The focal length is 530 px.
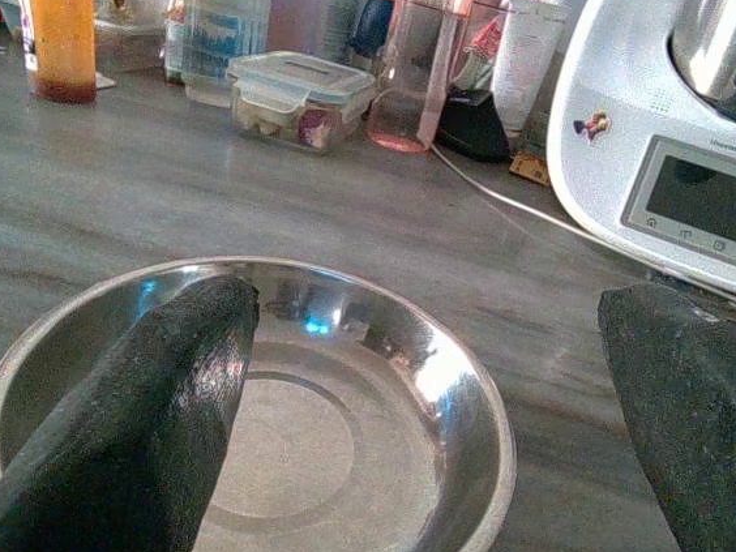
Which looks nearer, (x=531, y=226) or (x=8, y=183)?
(x=8, y=183)

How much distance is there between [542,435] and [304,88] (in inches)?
13.05

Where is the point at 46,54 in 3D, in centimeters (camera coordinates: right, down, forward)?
(-25.3, -17.4, 41.7)

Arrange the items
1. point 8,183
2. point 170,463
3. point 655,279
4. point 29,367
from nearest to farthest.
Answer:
point 170,463
point 29,367
point 8,183
point 655,279

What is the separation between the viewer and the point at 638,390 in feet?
0.287

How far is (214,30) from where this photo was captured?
519mm

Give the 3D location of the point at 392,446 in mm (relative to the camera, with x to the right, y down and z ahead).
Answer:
(9, 60, 188)

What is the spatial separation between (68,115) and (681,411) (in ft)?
1.535

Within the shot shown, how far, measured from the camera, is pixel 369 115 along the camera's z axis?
1.792 ft

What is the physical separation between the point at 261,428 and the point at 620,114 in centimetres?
38.8

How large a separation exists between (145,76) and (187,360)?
1.871ft

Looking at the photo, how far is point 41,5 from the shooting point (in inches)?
15.72

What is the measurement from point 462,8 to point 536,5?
113mm

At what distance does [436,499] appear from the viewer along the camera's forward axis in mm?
168

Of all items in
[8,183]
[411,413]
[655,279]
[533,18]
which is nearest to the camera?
[411,413]

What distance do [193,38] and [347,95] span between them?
7.42 inches

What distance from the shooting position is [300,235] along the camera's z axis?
330 millimetres

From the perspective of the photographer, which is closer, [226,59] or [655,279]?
[655,279]

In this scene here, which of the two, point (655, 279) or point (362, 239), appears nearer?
point (362, 239)

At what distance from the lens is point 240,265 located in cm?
22.6

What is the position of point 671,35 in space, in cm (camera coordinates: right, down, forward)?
(26.5, -21.0, 44.8)

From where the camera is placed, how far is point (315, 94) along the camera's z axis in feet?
1.435

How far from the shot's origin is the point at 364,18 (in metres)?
0.617
